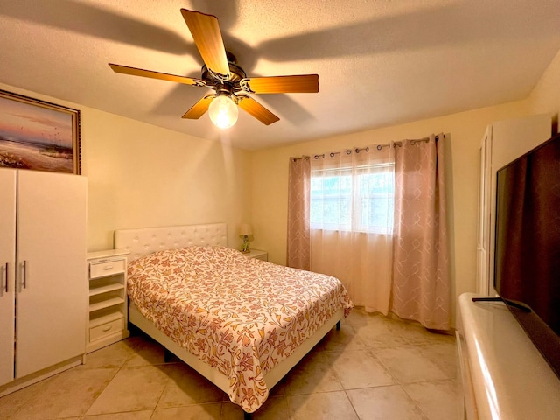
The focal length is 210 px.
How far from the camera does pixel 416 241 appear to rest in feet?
8.35

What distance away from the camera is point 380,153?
2785mm

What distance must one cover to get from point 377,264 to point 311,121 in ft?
6.73

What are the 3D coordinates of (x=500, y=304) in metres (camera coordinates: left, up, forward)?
(-1.40, -0.61, 1.36)

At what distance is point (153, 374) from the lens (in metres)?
1.83

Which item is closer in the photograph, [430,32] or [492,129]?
[430,32]

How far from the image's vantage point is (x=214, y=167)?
3.50 m

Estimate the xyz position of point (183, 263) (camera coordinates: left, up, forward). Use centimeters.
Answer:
(115, -64, 254)

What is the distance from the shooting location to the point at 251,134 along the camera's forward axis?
3096 mm

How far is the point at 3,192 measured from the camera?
5.06 feet

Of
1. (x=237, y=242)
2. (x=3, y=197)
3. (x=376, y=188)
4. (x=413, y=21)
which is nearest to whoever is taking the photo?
(x=413, y=21)

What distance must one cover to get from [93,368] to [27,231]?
1299 mm

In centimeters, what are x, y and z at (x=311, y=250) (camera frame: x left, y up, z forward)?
(-49, -65, 338)

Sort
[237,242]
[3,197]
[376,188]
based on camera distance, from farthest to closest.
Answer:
[237,242] > [376,188] > [3,197]

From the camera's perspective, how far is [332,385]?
1726mm

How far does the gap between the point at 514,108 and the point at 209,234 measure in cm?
388

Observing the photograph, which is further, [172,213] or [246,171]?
[246,171]

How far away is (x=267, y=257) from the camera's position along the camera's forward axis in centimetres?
394

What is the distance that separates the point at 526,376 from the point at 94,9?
2.59 metres

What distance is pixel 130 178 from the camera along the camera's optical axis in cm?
262

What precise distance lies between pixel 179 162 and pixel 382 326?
3443 mm

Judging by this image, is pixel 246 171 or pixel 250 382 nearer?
pixel 250 382

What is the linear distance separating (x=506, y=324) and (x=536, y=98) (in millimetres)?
1954
